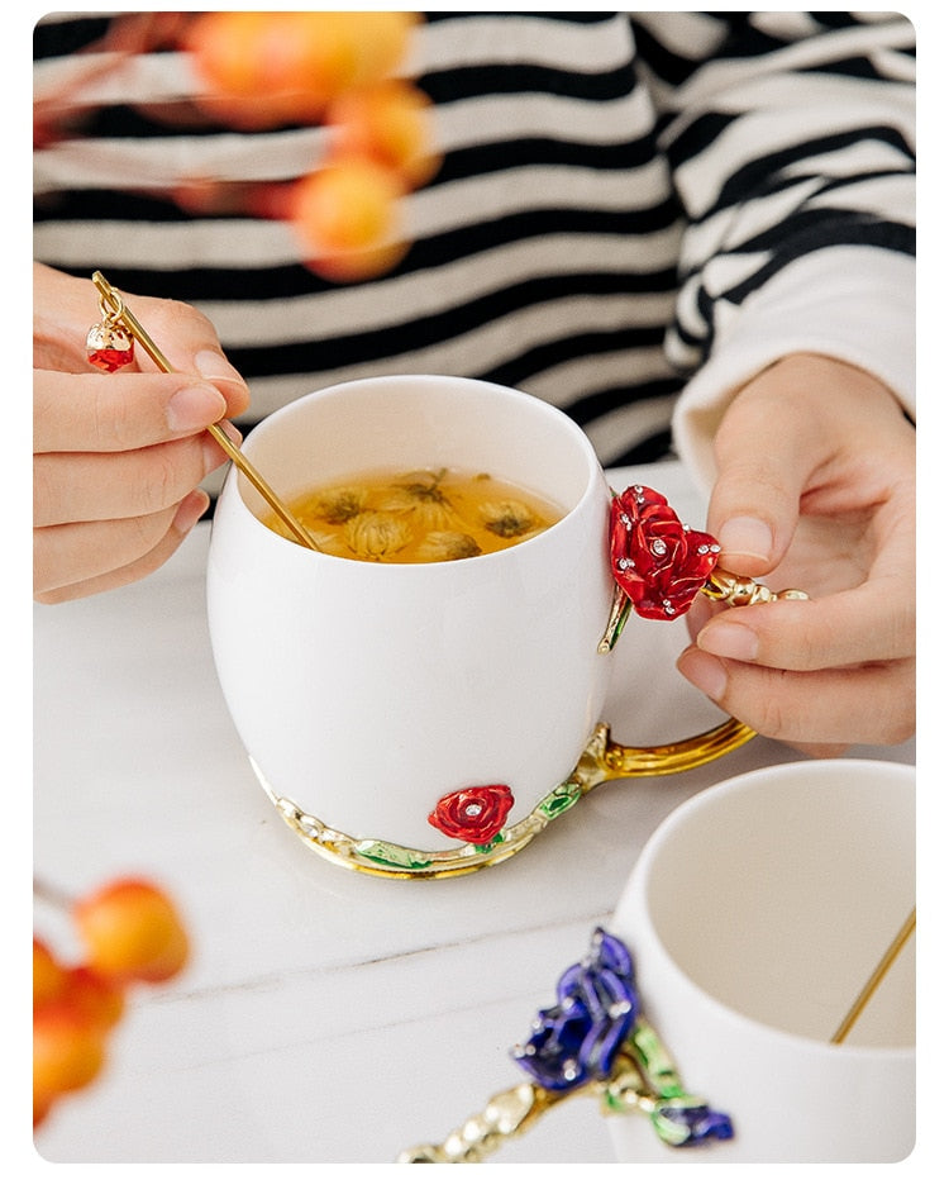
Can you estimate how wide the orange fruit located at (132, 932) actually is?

2.2 cm

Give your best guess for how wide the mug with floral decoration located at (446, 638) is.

10.9 cm

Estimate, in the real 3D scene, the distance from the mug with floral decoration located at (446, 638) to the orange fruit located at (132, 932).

9.9 cm

